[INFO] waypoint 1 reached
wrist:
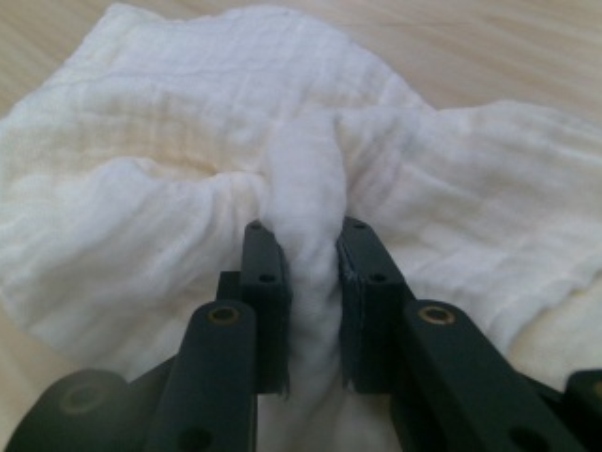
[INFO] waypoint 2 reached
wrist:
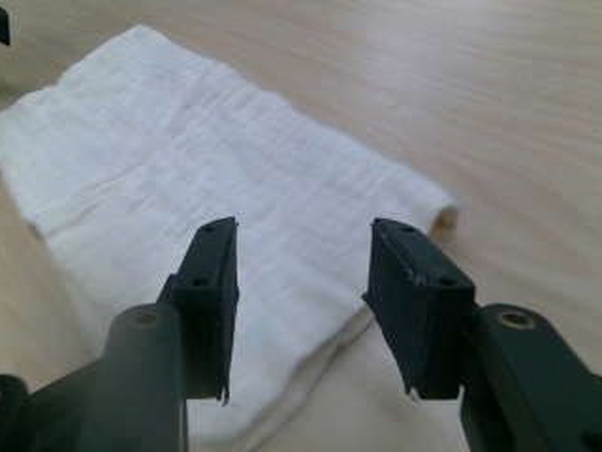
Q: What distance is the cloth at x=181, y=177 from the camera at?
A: 21.2 centimetres
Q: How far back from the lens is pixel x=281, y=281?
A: 16.4 centimetres
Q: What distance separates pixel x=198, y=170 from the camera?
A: 21.2 centimetres
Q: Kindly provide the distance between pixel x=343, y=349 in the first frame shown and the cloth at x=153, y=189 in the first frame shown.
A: 6.5 centimetres
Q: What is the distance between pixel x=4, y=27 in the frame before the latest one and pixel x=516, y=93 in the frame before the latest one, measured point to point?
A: 21.8 centimetres
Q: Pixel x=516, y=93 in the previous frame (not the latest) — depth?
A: 14.0 centimetres
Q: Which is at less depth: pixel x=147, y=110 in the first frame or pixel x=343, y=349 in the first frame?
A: pixel x=343, y=349 in the first frame
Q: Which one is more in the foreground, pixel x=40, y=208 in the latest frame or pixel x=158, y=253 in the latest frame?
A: pixel x=158, y=253 in the latest frame
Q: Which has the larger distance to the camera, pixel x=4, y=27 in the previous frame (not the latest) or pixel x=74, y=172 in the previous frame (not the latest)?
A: pixel x=4, y=27 in the previous frame (not the latest)
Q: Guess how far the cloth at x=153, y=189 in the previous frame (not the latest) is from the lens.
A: 10.8 centimetres
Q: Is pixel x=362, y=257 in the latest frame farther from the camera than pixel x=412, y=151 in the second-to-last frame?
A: yes
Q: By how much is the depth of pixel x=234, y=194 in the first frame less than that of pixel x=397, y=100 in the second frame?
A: 10.4 centimetres
